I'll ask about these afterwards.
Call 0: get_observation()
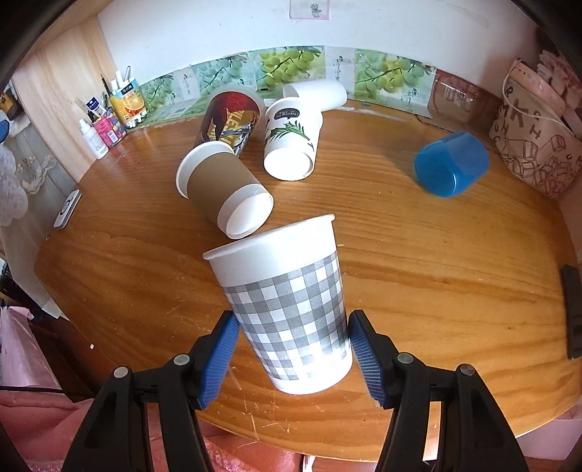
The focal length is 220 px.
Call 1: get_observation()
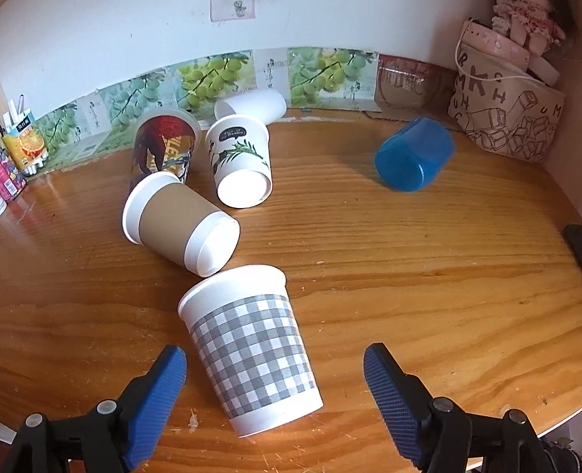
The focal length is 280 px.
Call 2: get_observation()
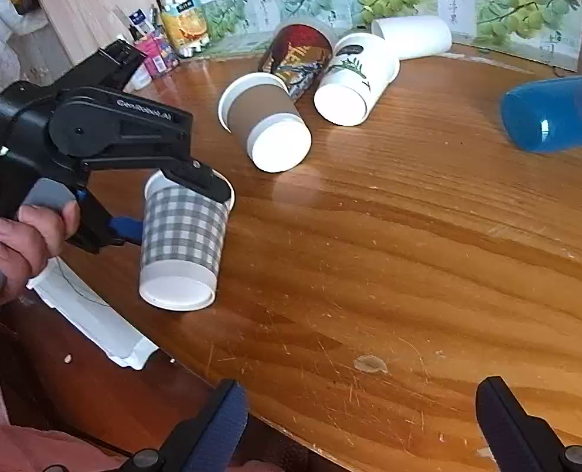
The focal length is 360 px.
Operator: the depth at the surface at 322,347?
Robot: 202 mm
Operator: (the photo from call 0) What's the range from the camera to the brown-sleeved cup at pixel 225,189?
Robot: 172 mm
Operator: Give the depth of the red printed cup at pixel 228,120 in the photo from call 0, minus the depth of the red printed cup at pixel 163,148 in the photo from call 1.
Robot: -42 mm
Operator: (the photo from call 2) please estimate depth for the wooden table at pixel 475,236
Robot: 218 mm
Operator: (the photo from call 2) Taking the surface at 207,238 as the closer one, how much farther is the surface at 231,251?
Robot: 43 mm
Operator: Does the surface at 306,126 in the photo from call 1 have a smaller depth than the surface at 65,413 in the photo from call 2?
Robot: Yes
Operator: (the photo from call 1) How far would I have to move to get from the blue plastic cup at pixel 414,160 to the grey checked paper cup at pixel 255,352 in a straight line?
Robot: 234 mm
